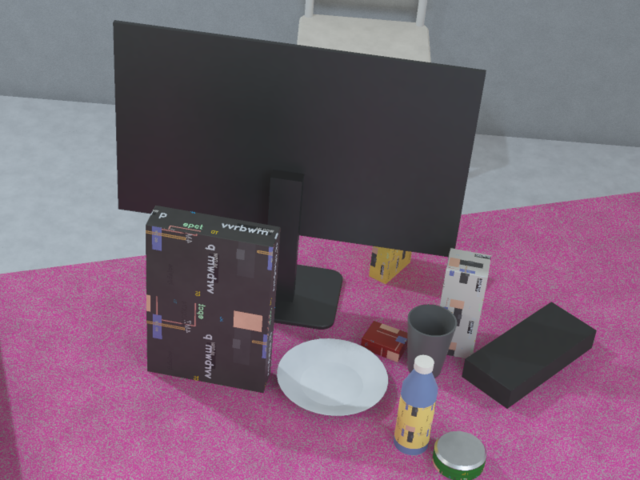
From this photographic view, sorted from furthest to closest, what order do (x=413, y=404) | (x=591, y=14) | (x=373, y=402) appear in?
(x=591, y=14)
(x=373, y=402)
(x=413, y=404)

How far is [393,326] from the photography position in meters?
2.32

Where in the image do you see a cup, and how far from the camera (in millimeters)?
(430, 334), 2226 millimeters

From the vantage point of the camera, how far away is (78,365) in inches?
85.54

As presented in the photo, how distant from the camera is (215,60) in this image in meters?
2.08

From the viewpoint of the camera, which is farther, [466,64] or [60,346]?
[466,64]

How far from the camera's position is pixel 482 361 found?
2192mm

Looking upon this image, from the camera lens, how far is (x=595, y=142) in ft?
15.28

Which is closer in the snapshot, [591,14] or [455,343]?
[455,343]

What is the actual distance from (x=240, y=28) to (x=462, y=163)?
95.50 inches

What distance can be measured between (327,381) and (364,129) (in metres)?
0.44

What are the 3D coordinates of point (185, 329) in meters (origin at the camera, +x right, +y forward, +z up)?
(-0.223, 2.098, -0.148)

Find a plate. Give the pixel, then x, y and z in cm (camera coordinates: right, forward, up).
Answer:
[332,377], at (2.1, 219.0, -23.7)

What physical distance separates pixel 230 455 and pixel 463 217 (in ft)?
2.69

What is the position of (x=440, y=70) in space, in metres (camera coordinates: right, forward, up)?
(0.193, 2.034, 0.273)

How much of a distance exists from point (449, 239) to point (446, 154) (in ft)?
0.58

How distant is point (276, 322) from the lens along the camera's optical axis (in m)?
2.29

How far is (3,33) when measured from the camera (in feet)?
14.65

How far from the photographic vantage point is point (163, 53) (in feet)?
6.85
